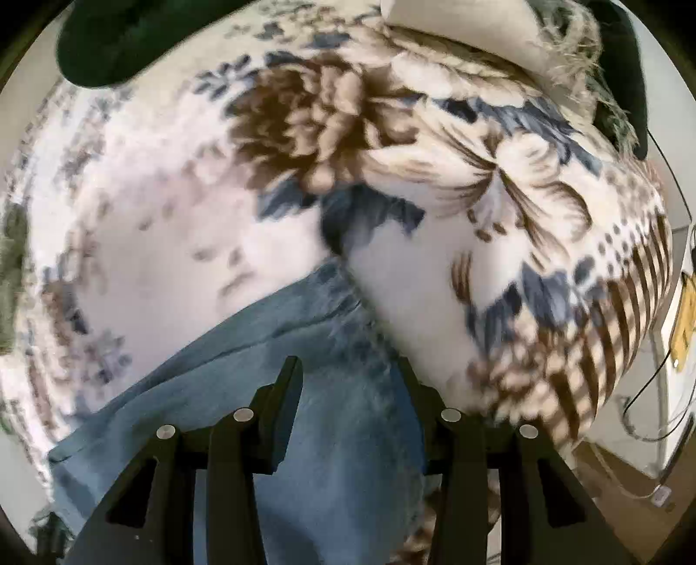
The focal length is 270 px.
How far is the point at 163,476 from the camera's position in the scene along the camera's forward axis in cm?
4.2
